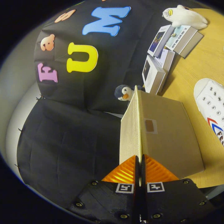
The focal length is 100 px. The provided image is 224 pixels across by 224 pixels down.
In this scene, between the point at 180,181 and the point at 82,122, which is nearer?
the point at 180,181

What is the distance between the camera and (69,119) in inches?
42.94

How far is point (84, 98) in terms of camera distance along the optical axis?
115.9cm

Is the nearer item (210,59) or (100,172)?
(210,59)

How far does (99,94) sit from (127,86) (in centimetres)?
56.2

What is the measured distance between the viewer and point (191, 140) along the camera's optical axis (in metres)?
0.192

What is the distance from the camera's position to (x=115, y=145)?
3.164 ft

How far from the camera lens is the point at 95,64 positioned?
0.810 m

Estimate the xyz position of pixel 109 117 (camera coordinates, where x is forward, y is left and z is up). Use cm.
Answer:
(117.6, 2.9, -6.7)

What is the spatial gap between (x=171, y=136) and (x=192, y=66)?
29.8 cm

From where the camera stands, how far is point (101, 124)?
109.8 cm

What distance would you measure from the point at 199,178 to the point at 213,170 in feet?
0.211

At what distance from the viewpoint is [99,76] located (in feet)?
2.966

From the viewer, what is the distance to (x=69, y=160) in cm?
80.8

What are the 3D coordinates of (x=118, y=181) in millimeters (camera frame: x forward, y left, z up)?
(78, 0, -76)

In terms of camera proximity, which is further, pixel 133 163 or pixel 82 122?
pixel 82 122

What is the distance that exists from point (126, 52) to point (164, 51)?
42.1 centimetres
